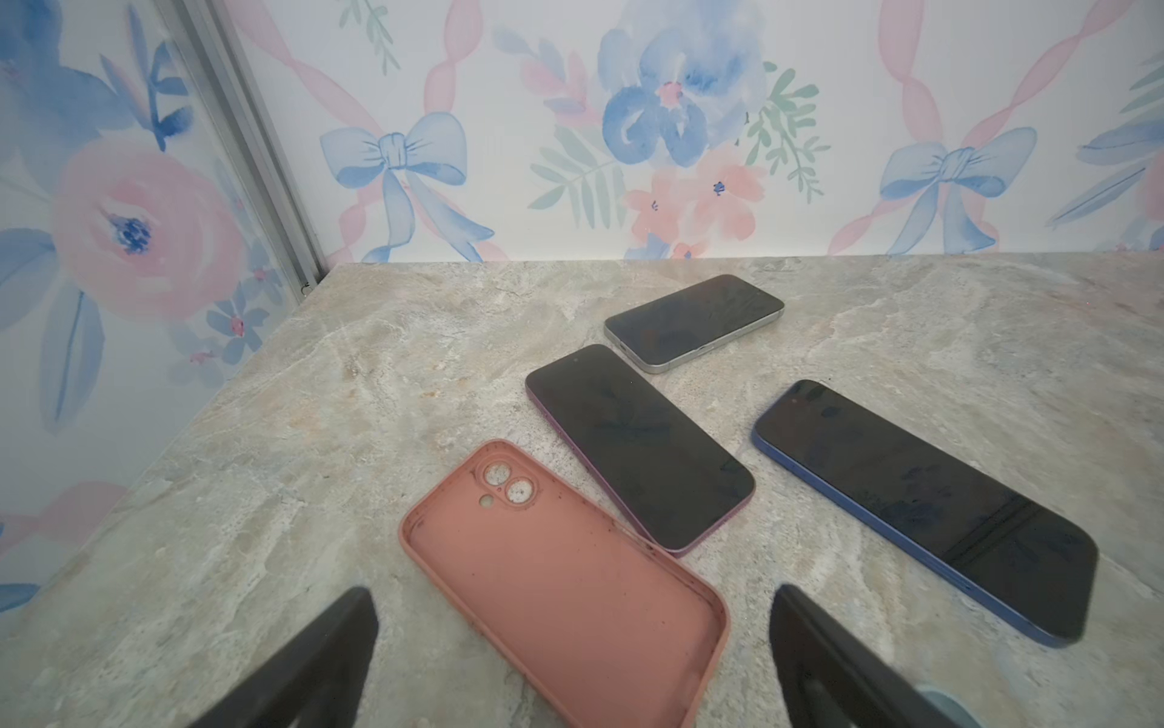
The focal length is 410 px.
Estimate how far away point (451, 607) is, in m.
0.184
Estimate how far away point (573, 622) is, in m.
0.177
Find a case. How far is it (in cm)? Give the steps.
Position in the image: (584, 602)
Edges: (426, 495), (699, 698)
Size in pixels = sqrt((699 - 426)**2 + (698 - 495)**2) = 340 px
Real size ~ 15.3 cm
Distance = focal length * real size / size in pixels = 410 * 15.3 / 340 = 18.4 cm
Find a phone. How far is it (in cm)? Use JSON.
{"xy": [996, 544], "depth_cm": 19.6}
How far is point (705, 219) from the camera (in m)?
0.447
